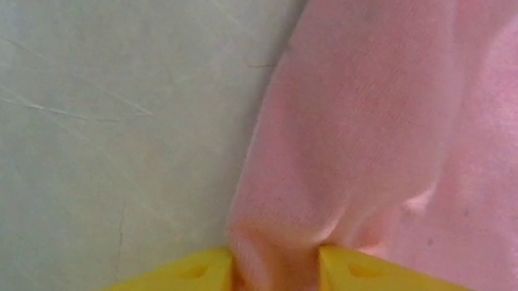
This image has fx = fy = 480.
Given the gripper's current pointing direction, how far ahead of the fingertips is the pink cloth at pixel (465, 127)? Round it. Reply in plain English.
Along where the gripper points, the separation between its tips and the pink cloth is 2 centimeters.
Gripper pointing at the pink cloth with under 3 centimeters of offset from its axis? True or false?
false
